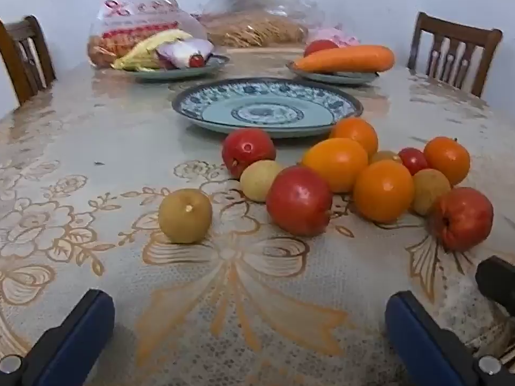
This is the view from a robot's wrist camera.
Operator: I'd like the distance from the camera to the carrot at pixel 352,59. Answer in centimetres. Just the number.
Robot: 42.7
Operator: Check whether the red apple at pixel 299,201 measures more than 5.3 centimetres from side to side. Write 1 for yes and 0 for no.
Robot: 0
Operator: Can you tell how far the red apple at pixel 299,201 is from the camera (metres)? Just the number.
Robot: 0.140
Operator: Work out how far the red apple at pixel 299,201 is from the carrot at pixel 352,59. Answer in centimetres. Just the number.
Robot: 37.7
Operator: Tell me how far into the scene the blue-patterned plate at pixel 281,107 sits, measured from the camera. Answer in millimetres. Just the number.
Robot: 313
